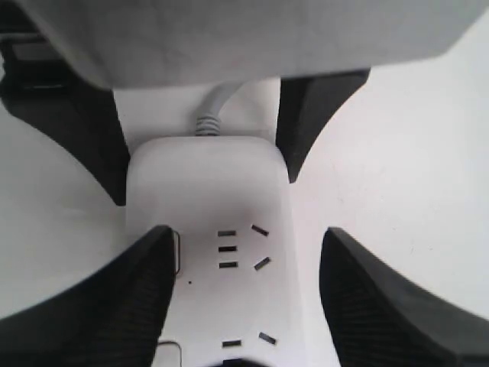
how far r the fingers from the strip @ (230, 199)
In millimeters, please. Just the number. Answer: 43
